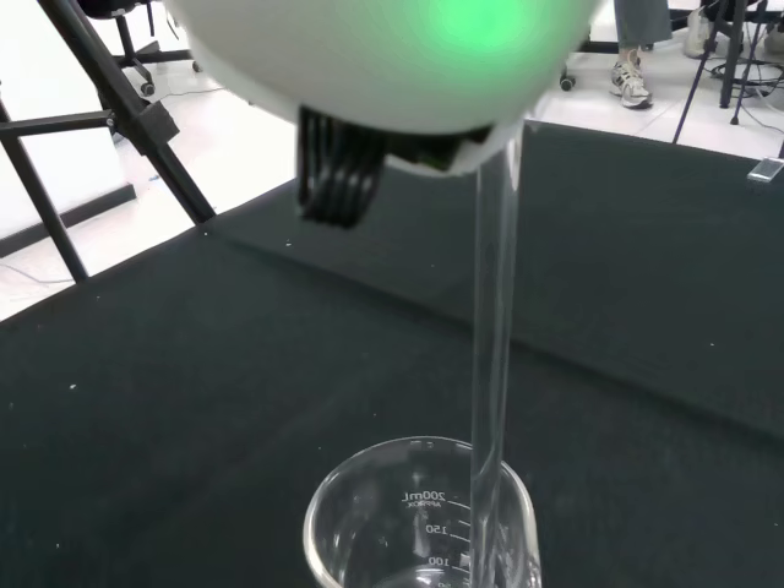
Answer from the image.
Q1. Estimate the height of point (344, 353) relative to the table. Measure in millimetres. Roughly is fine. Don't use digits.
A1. zero millimetres

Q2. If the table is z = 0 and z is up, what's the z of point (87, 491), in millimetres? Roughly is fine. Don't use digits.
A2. zero millimetres

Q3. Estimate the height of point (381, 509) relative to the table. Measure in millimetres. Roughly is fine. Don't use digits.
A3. seventy-nine millimetres

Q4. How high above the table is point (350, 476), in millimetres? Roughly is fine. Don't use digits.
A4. ninety-seven millimetres

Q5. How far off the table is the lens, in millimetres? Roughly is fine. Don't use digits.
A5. two hundred seventy-three millimetres

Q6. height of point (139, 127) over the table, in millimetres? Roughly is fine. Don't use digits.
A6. seventy-eight millimetres

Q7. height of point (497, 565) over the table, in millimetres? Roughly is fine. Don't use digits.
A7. sixty-three millimetres

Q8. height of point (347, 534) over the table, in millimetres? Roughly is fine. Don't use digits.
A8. eighty-two millimetres

